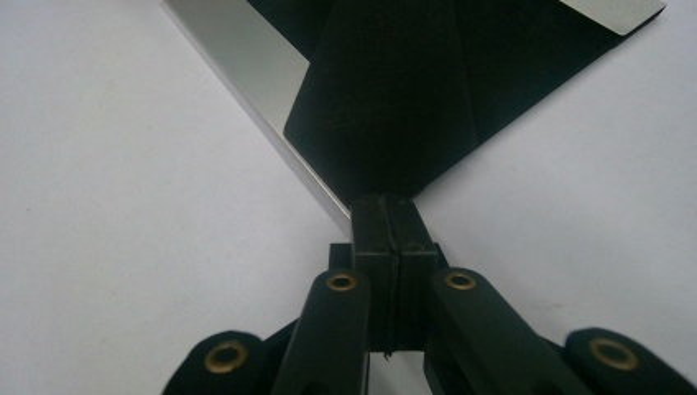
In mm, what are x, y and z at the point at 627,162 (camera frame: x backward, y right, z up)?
(-123, 97, 12)

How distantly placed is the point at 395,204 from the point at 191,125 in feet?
0.31

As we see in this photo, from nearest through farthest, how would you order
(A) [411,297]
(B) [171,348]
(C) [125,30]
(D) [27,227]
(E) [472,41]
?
(A) [411,297] → (B) [171,348] → (D) [27,227] → (E) [472,41] → (C) [125,30]

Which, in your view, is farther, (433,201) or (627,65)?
(627,65)

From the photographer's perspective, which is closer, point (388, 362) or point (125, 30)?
point (388, 362)

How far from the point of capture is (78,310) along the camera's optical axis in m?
0.11

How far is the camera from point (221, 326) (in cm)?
10.6

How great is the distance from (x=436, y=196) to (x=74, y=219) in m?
0.13

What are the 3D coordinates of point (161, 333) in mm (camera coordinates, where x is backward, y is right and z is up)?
(-106, -56, -41)

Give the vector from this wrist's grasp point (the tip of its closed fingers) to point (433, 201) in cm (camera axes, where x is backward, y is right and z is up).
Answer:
(-0.8, 2.0, 0.5)

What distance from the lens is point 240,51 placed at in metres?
0.16

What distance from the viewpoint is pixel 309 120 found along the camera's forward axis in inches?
4.71

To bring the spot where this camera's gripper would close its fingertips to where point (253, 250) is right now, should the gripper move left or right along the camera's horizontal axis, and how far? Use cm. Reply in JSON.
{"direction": "left", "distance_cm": 3.9}

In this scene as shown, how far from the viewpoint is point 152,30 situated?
0.17m

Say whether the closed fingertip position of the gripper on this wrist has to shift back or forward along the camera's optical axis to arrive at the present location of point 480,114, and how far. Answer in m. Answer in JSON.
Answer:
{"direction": "forward", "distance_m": 0.021}

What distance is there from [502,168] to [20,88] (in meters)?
0.20

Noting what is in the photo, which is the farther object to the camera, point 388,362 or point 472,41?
point 472,41

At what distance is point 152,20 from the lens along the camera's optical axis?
172 millimetres

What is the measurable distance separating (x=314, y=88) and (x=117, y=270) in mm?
89

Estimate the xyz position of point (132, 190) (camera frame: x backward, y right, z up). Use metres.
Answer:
(-0.129, -0.078, 0.003)

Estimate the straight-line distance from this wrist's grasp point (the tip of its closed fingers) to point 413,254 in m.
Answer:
0.04

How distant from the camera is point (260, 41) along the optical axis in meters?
0.16

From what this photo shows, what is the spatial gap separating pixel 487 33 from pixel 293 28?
0.277 feet

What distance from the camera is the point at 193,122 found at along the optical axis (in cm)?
14.2

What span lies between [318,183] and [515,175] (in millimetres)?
68

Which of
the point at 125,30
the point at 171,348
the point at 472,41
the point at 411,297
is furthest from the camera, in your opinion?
the point at 125,30

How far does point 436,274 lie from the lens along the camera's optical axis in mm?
72
